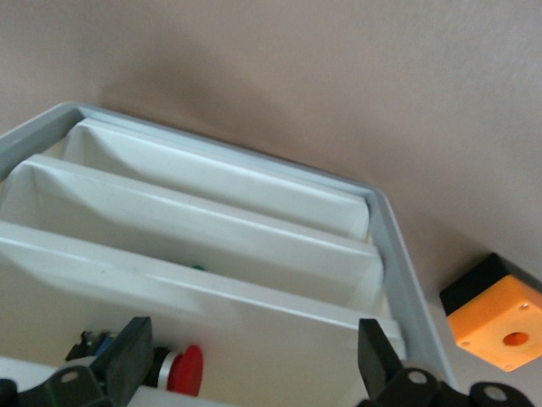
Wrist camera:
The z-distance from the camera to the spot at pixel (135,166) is 0.303 m.
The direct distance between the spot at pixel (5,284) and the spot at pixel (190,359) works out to 0.110 m.
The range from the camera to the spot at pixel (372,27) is 0.249 m.
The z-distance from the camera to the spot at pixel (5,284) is 0.193 m.
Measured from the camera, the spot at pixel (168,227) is 0.253 m away.
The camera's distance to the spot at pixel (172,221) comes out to 0.249 m.
